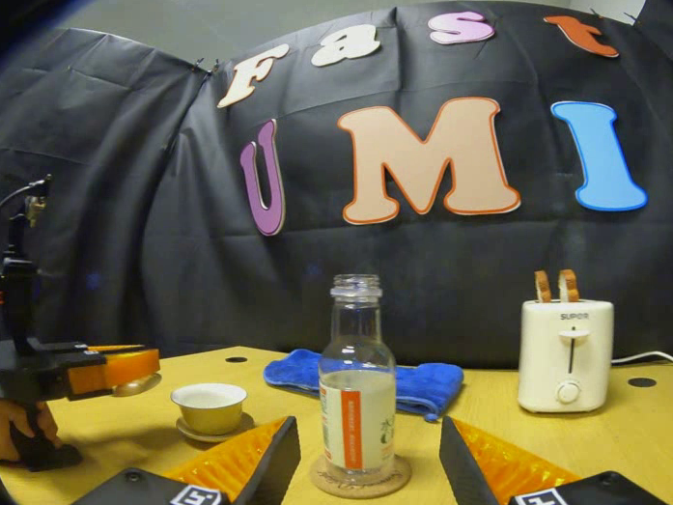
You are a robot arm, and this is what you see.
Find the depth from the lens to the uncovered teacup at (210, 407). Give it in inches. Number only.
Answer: 10.2
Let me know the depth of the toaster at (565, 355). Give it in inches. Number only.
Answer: 11.2
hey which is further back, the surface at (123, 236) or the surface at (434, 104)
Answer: surface at (123, 236)
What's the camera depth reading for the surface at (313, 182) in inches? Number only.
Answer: 28.6
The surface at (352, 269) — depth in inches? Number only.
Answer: 26.2
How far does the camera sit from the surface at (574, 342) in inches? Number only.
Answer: 11.0
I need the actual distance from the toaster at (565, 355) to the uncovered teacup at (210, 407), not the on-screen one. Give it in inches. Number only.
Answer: 16.8
